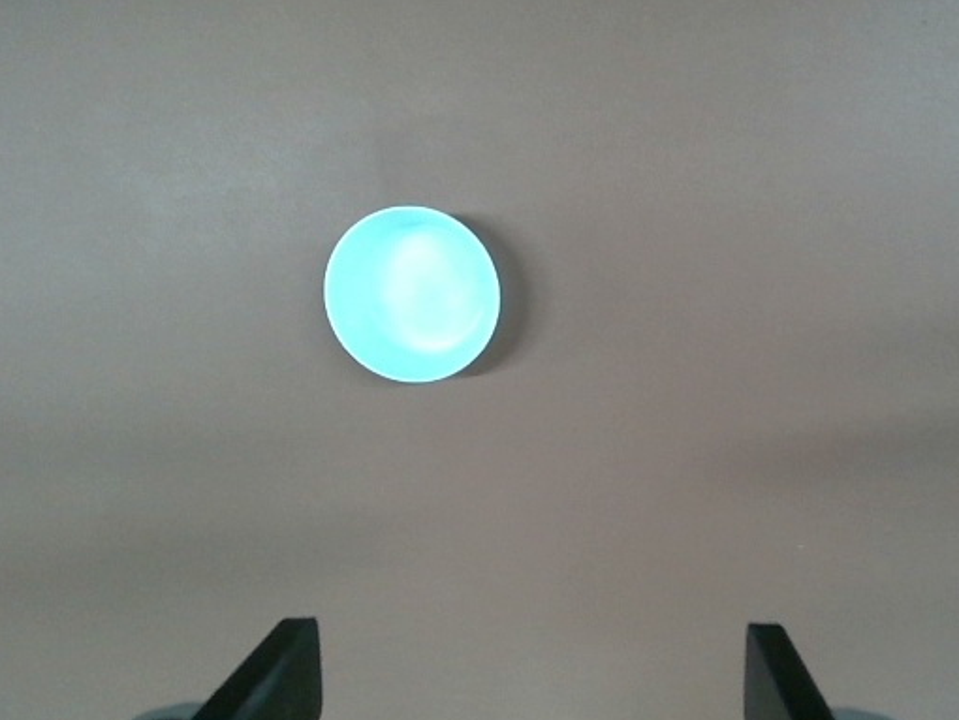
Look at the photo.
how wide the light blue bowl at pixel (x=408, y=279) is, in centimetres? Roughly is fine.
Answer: 12
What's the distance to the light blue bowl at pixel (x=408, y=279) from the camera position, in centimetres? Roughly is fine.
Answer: 53
